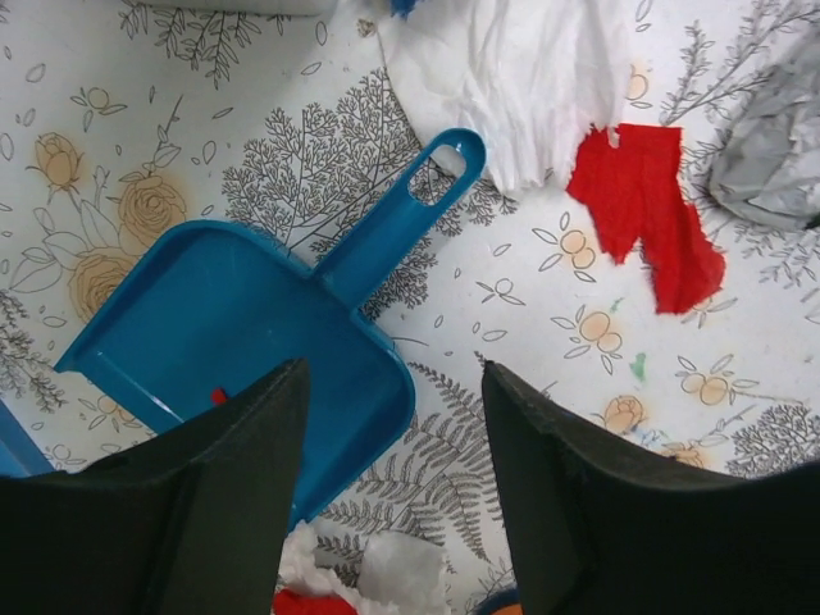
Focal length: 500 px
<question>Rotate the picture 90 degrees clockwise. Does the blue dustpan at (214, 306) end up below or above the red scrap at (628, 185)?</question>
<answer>above</answer>
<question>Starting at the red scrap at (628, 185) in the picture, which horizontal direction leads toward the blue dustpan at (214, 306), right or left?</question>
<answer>left</answer>
